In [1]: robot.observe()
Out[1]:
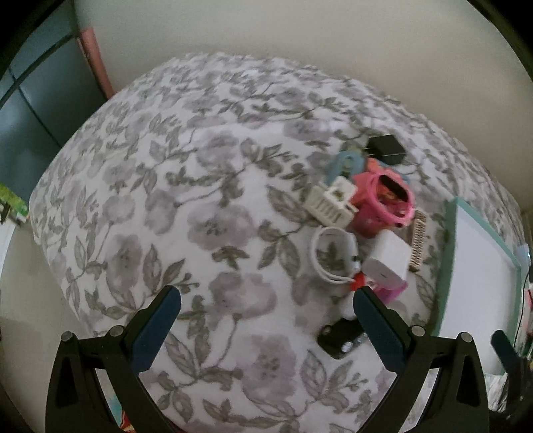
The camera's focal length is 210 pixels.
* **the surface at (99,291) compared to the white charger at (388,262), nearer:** The white charger at (388,262)
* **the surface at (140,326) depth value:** 0.066 m
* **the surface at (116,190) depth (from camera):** 0.248 m
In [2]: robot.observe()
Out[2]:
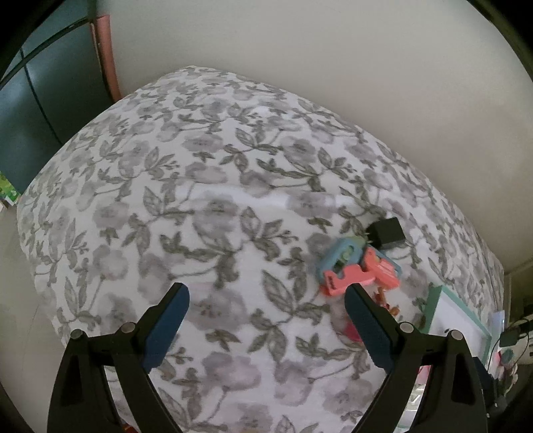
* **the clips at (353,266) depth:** 0.240 m
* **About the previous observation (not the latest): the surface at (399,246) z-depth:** 0.166 m
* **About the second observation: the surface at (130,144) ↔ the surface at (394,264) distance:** 0.505 m
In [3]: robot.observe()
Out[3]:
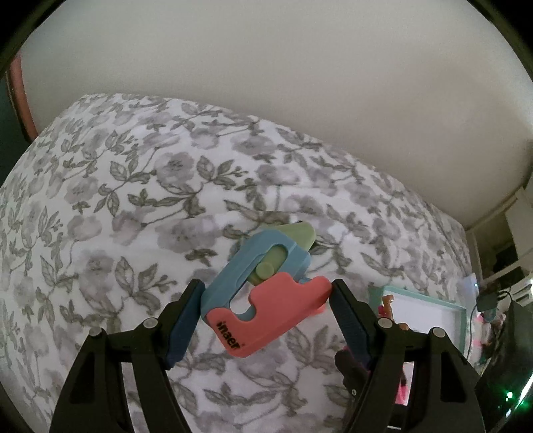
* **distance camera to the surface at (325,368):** 0.199 m
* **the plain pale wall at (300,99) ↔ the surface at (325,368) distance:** 0.460 m
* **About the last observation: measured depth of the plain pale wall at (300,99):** 0.356 m
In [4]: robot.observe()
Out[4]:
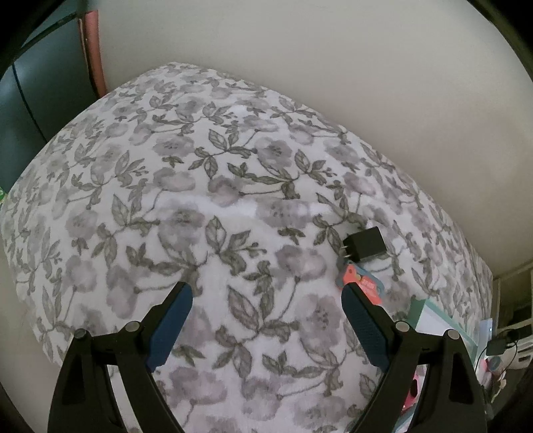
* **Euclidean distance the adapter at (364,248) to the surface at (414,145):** 0.321 m
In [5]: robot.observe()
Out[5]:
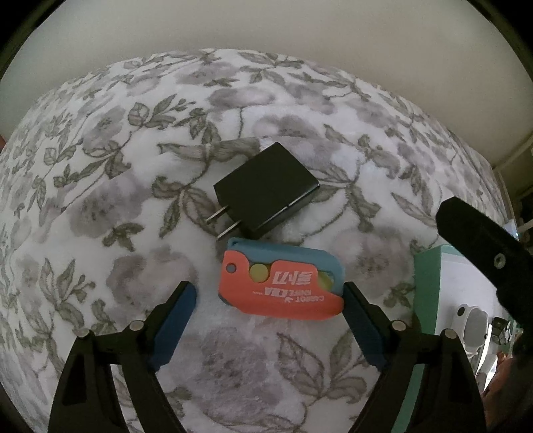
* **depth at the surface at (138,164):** 0.127 m
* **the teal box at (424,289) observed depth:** 0.119 m
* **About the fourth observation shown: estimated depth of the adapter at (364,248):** 0.251 m
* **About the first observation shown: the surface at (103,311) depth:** 0.180 m
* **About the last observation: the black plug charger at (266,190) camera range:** 0.115 m
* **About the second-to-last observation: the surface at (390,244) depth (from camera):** 0.288 m
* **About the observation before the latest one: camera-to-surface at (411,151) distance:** 0.369 m
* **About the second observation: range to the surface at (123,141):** 0.316 m
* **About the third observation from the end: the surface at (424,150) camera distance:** 0.349 m
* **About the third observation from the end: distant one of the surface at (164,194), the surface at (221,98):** The surface at (221,98)
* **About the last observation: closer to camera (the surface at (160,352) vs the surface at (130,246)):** The surface at (160,352)
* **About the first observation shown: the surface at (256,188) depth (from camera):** 0.243 m
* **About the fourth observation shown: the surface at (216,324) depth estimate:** 0.207 m
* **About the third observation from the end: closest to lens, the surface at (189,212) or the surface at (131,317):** The surface at (131,317)
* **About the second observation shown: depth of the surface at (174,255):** 0.237 m
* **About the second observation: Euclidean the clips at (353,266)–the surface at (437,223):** 0.267 m
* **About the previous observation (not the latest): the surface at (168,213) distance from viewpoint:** 0.247 m
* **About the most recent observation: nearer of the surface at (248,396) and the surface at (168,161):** The surface at (248,396)
